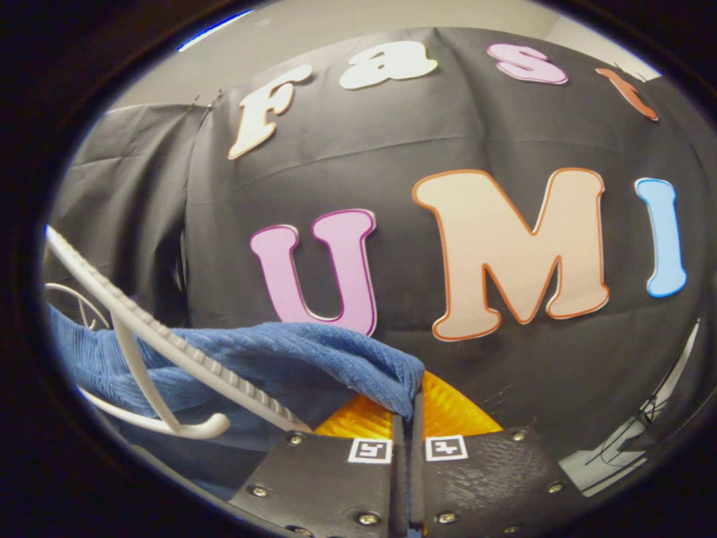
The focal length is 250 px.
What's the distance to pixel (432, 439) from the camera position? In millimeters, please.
59 millimeters
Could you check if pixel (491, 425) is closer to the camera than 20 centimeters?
yes
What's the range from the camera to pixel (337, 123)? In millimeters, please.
422 millimeters
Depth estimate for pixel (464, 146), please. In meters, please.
0.333 meters
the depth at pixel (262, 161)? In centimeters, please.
49.4 centimeters
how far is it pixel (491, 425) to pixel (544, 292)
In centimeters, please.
34.9 centimeters
